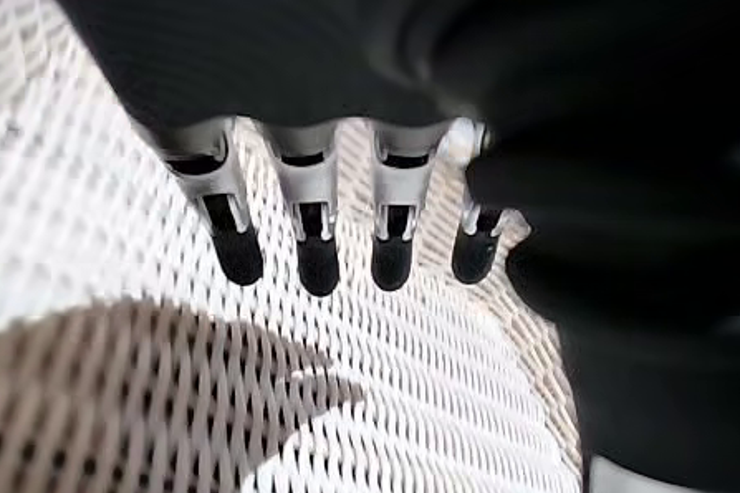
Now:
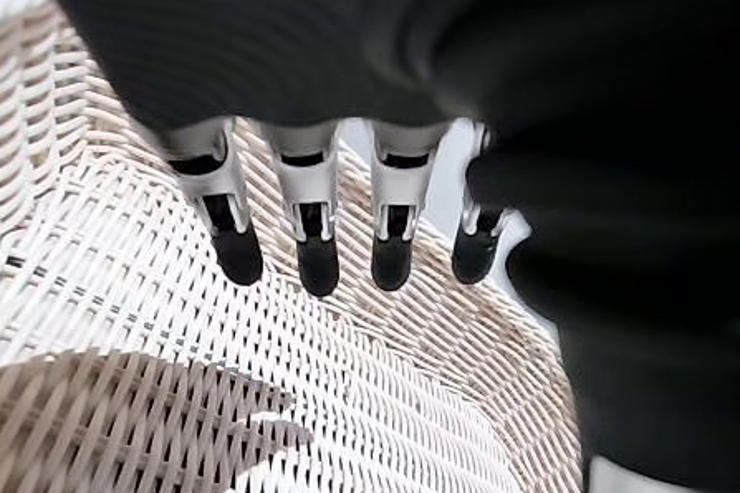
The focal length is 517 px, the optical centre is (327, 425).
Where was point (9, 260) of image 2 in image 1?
[10, 126]
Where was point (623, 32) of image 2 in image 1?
on the gripper
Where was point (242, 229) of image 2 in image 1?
on the gripper
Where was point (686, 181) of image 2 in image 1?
on the gripper
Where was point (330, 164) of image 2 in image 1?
on the gripper
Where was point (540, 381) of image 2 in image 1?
hidden
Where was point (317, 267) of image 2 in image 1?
on the gripper
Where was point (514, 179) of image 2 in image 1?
on the gripper
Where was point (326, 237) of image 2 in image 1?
on the gripper
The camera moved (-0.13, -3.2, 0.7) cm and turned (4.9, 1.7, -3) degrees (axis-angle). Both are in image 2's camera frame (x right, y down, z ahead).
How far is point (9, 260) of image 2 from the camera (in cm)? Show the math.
In image 1: (10, 126)
Lens distortion: small
Corrected for the turn = (10, 126) rotated by (-4.9, -1.7, 3) degrees = (18, 162)
Shift in y = 162 - 260 = -98 px
Pixels from centre = 162 - 425 = -263 px
Depth = (focal length × move down - pixels from centre × move ahead) / shift = (517 × (-3.2) - (-263) × 0.7) / (-98) = (-1654.4 - (-184.1)) / (-98) = -1470.3 / (-98) = 15.0 cm
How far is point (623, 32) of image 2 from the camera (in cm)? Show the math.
In image 1: it moves with the camera, so can't triangulate
Estimated depth ≈ 4.2 cm
